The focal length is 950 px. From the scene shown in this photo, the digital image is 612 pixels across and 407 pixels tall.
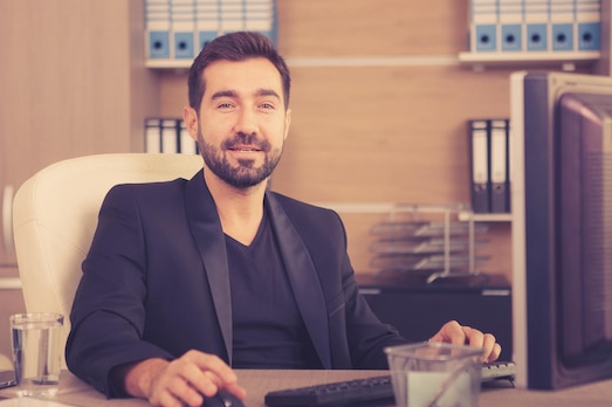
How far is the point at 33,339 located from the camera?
129cm

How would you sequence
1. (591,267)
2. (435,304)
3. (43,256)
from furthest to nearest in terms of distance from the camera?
(435,304), (43,256), (591,267)

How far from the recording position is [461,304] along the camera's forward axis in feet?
9.81

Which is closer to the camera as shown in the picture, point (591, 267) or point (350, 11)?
point (591, 267)

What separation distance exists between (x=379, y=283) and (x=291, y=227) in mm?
1258

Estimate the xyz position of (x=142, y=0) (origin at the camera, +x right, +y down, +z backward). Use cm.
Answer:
(-57, -71, -331)

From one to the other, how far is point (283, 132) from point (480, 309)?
50.1 inches

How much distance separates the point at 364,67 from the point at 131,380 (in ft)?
7.87

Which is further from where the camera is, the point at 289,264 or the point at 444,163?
the point at 444,163

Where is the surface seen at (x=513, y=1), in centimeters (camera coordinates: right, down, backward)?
(70, -68, -318)

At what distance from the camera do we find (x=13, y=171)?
323 cm

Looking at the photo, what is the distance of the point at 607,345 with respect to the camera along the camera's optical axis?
41.1 inches

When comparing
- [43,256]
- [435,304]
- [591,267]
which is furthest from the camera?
[435,304]

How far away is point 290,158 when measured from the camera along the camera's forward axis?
3501 millimetres

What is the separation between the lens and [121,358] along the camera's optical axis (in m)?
1.30

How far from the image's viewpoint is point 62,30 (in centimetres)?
321

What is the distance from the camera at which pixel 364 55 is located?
11.5 ft

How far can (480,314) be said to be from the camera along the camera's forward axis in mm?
2983

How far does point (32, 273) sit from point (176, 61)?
5.78 feet

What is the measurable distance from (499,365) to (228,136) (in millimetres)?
777

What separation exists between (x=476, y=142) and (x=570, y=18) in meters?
0.53

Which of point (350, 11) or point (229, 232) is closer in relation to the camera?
point (229, 232)

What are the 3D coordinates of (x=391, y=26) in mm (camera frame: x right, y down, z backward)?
(315, -654, -3493)
